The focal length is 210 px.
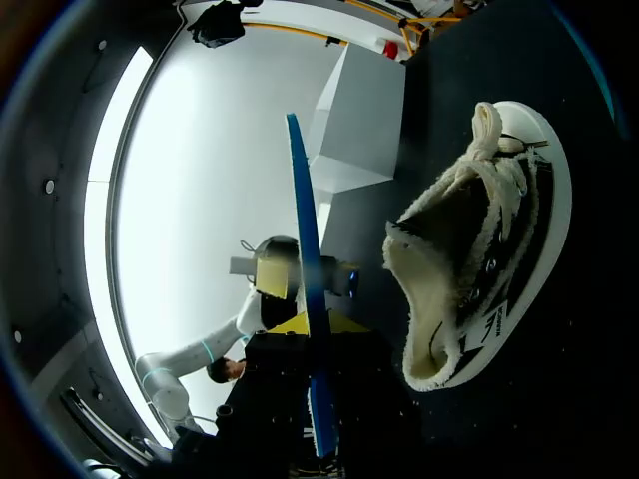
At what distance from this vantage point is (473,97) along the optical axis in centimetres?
16.8

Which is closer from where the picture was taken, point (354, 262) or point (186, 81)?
point (354, 262)

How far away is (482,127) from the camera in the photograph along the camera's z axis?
0.089 metres

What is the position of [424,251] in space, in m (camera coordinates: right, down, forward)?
(0.051, 0.007, 0.095)

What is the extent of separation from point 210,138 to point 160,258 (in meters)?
1.104

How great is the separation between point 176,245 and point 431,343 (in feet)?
6.045

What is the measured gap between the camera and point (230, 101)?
1.327 meters

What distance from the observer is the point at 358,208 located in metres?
0.492

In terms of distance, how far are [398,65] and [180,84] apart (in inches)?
75.42

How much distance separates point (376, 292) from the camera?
1.120 ft

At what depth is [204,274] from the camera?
1545 millimetres

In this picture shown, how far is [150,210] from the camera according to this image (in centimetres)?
135.9

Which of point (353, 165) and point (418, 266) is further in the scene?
point (353, 165)

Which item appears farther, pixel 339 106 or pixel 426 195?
pixel 339 106

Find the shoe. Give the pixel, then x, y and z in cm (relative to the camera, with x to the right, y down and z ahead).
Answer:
(479,259), at (7.6, 1.1, 7.9)

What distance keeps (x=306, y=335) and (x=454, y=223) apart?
97 millimetres

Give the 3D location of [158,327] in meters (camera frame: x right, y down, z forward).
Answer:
(-1.614, 0.907, 1.492)

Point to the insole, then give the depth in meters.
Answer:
[303, 220], 0.099 meters

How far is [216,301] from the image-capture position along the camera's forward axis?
1599mm
